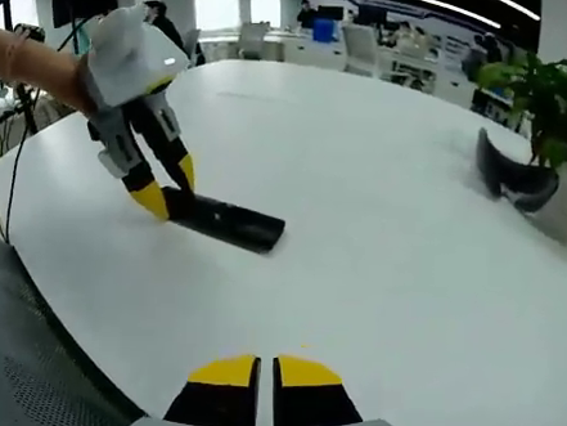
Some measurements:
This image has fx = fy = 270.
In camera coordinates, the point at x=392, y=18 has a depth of 3.695 metres.
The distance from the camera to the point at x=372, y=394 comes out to 0.144 metres.
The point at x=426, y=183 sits 0.349 metres from the camera.
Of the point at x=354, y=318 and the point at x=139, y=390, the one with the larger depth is the point at x=354, y=318.
